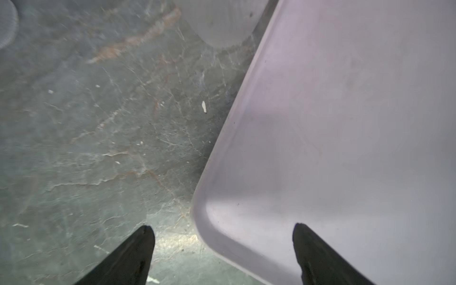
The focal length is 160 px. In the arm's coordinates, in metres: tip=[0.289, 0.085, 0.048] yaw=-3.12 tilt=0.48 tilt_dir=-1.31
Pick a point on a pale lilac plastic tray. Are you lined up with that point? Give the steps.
Pale lilac plastic tray: pixel (333, 153)
Spot straight below the gripper: (226, 206)
Error right in the image ≈ 0.085 m
Error up in the image ≈ 0.041 m
Image right, in the arm's axes = (cos(yaw), sin(yaw)) = (cos(-3.12), sin(-3.12)) = (-1.000, -0.022)
Image up, in the arm's axes = (-sin(yaw), cos(yaw)) = (0.022, -1.000)
Move = error right * image right + error up * image up = 0.085 * (-1.000, -0.022) + 0.041 * (0.022, -1.000) = (-0.084, -0.043) m
Target = tip + move = (0.289, 0.085) + (-0.084, -0.043) = (0.205, 0.042) m
Distance to move = sqrt((-0.084)^2 + (-0.043)^2) = 0.094 m
Lined up (within 0.02 m)? 0.094 >= 0.02, so no
